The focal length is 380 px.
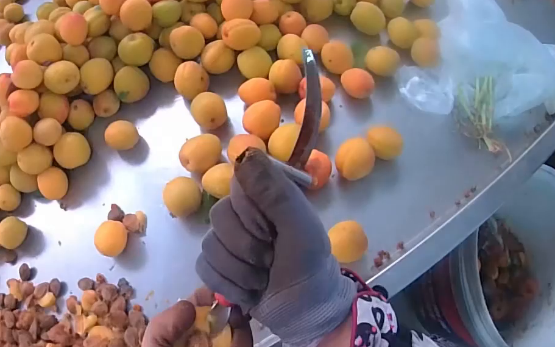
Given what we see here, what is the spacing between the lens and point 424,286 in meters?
0.640

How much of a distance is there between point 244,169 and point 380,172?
0.289 metres

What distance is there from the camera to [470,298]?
17.63 inches

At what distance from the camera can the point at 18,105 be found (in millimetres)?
370

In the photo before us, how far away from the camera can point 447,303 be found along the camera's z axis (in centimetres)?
55.1

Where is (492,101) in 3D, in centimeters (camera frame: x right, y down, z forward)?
(30.2, -11.1, 45.2)

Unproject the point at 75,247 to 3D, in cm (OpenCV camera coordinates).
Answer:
(-24.7, 8.6, 40.5)

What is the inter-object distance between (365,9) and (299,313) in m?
0.427

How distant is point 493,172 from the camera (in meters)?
0.437

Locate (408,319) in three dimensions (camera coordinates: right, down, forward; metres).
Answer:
(0.302, 0.298, 0.740)

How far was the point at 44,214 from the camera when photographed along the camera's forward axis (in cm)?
42.4

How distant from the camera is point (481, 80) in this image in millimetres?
476

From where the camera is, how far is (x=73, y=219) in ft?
1.380

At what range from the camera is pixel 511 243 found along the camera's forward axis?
66.4 cm
